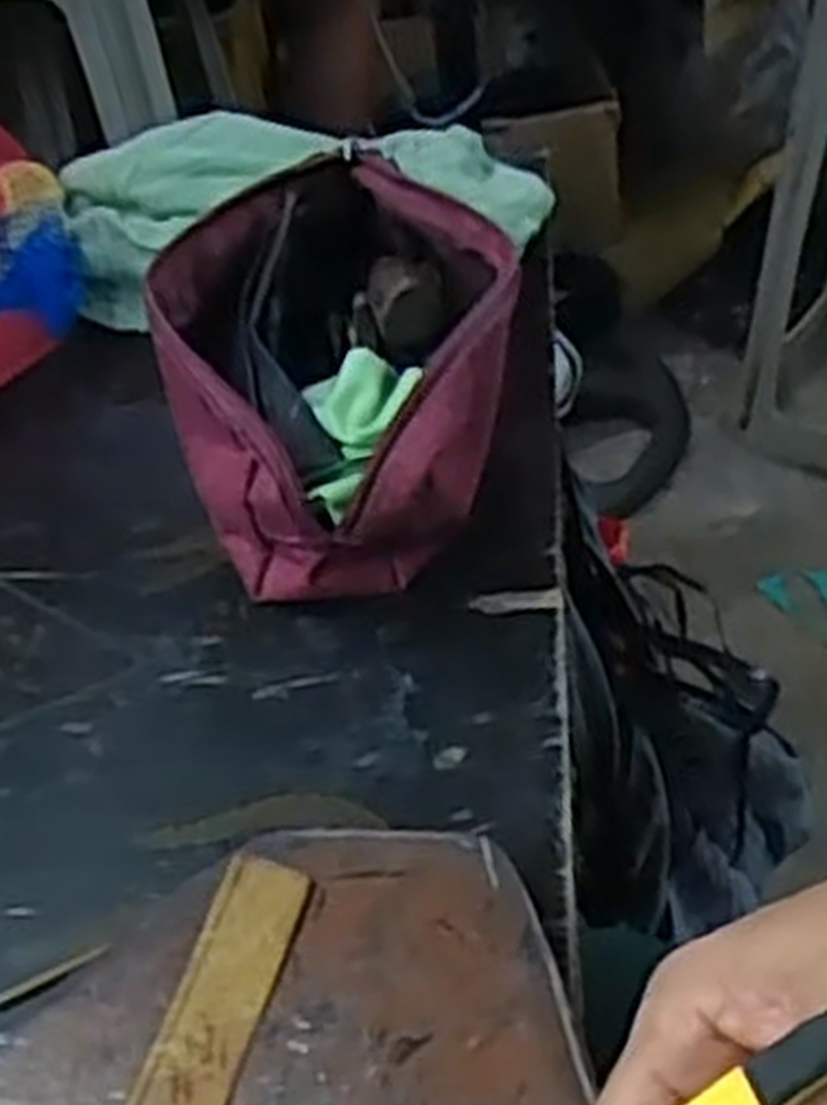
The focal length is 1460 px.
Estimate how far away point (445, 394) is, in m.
0.493
